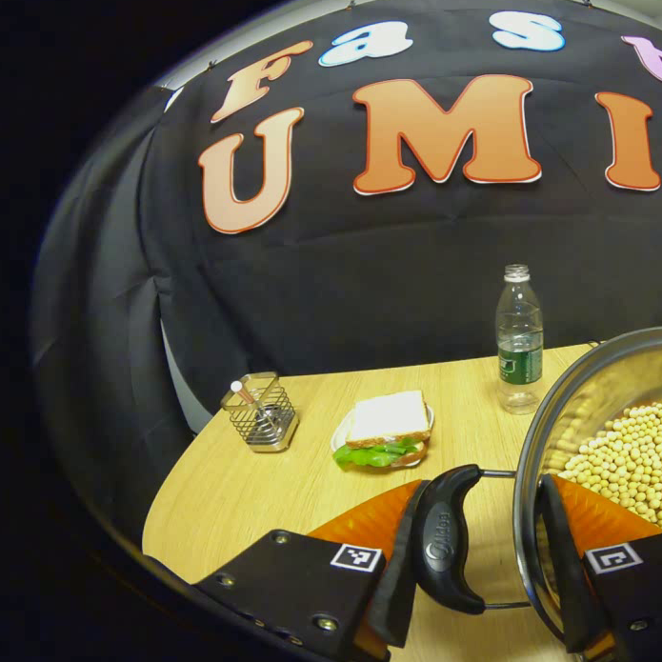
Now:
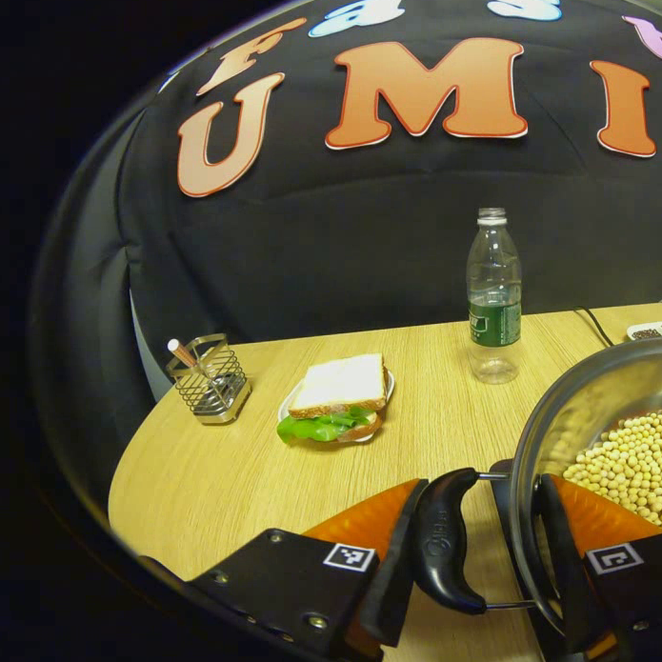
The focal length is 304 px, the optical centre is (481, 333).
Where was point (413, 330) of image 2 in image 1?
[445, 364]
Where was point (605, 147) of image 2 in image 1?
[613, 184]
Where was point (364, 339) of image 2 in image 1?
[400, 375]
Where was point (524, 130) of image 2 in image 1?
[538, 174]
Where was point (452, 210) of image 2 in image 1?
[475, 253]
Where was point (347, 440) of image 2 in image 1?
[398, 465]
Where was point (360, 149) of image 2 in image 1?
[387, 195]
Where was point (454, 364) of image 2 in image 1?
[484, 397]
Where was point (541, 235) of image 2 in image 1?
[557, 274]
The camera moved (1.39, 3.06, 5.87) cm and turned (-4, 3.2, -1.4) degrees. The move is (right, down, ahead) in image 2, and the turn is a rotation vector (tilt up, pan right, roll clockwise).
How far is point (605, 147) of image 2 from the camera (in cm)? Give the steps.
In image 1: (613, 184)
Lens distortion: too large to triangulate
Estimated depth: about 42.7 cm
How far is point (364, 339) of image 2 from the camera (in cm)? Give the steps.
In image 1: (400, 375)
Lens distortion: too large to triangulate
Estimated depth: about 48.1 cm
